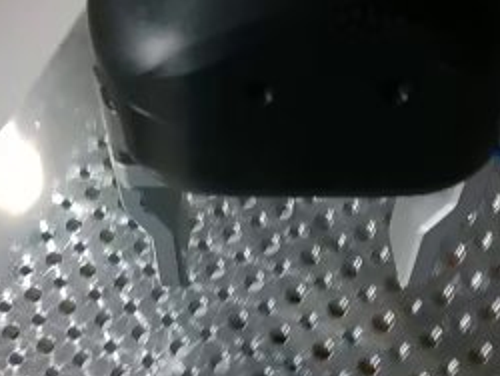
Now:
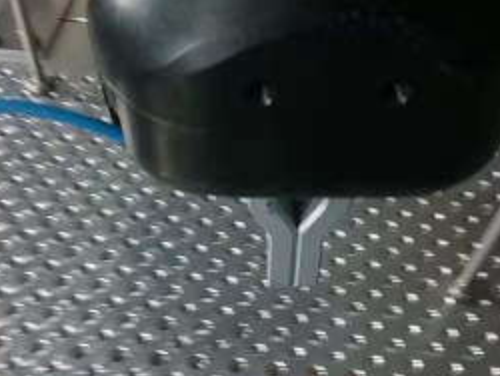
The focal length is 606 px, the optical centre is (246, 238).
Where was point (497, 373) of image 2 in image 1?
out of view
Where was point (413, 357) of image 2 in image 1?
out of view
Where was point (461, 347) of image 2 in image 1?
out of view
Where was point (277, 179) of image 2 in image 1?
on the gripper
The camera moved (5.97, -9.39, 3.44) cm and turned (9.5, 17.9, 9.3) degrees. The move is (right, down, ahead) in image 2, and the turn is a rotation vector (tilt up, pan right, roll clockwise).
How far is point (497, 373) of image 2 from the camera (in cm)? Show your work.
In image 1: out of view, so can't triangulate
Depth ≈ 31.0 cm
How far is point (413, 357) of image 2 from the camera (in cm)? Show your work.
In image 1: out of view, so can't triangulate
Depth ≈ 31.1 cm
